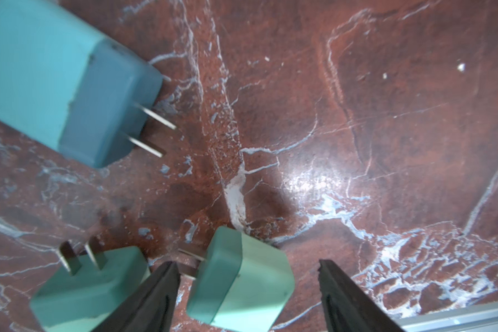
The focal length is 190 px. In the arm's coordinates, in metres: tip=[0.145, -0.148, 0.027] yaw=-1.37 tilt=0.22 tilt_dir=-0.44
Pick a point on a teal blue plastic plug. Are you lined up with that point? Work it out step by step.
Teal blue plastic plug: pixel (54, 71)
Where the gripper would land: (248, 270)
Error right in the image ≈ -0.060 m
Error up in the image ≈ 0.085 m
Image right, in the arm's axes = (cos(yaw), sin(yaw)) = (cos(-1.37), sin(-1.37)) = (0.199, -0.980)
Image up, in the arm's axes = (-sin(yaw), cos(yaw)) = (0.980, 0.199)
Move = error right × image right + error up × image up = -0.060 × (0.199, -0.980) + 0.085 × (0.980, 0.199) = (0.071, 0.076) m
Goal = tip + move = (0.145, -0.148) + (0.071, 0.076) = (0.216, -0.072) m
Distance to move = √(0.071² + 0.076²) = 0.104 m
Lined up (within 0.02 m)? 0.104 ≥ 0.02, so no
